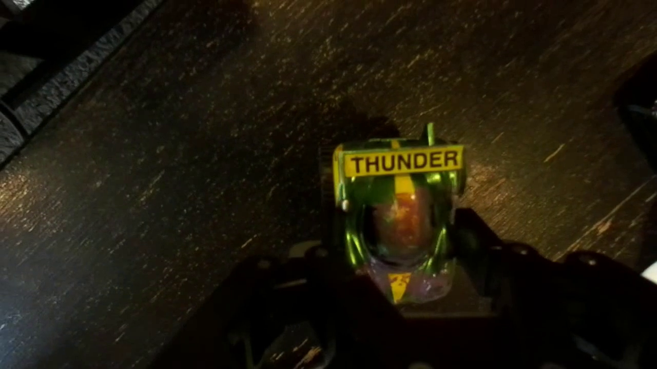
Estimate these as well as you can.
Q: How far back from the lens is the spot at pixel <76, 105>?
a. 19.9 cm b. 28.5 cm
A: a.
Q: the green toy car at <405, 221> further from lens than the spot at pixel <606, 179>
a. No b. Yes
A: a.
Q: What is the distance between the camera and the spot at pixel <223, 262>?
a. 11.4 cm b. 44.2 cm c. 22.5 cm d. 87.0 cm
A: c.
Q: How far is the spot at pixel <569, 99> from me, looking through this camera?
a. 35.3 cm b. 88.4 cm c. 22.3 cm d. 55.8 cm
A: c.
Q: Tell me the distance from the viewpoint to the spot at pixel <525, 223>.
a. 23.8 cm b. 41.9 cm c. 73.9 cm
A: a.
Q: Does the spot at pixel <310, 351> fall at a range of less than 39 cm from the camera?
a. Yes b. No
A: a.
